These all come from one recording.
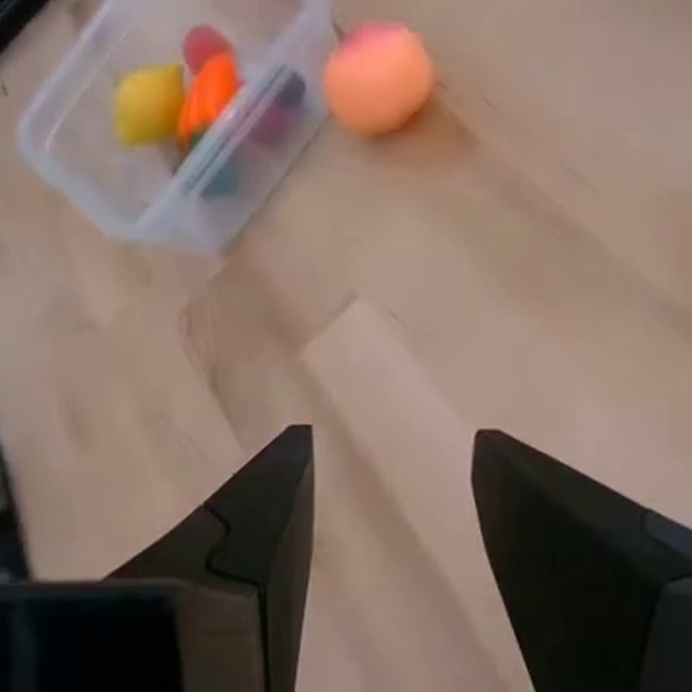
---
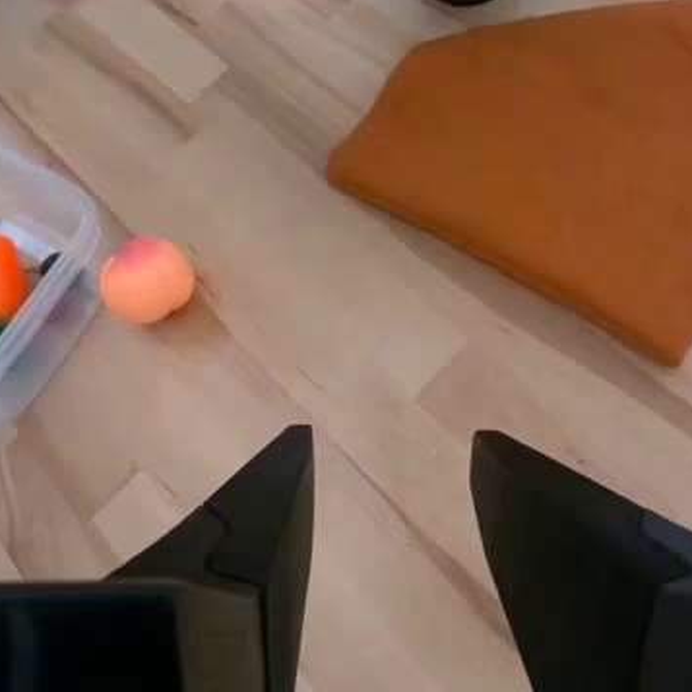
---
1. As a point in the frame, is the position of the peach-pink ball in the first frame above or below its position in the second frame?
above
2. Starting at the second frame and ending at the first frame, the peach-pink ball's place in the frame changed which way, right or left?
right
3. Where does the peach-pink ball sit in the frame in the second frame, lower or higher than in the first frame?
lower
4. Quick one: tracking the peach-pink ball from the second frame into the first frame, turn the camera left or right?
right
